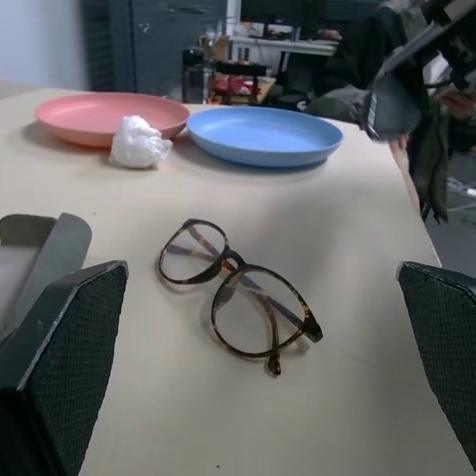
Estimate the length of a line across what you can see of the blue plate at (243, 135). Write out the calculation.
True size ~ 19.0 cm
Opposite edges: (190, 132), (341, 142)
Size in pixels = sqrt((341 - 190)**2 + (142 - 132)**2) = 151 px
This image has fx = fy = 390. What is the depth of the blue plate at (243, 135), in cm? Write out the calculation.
Distance from the camera = focal length * true size / size in pixels = 390 * 19.0 / 151 = 49.1 cm
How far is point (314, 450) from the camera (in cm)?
16.2
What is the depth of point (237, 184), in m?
0.404
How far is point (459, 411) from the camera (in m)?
0.077
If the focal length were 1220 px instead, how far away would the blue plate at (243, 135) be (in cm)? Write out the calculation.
Distance from the camera = focal length * true size / size in pixels = 1220 * 19.0 / 151 = 153.5 cm
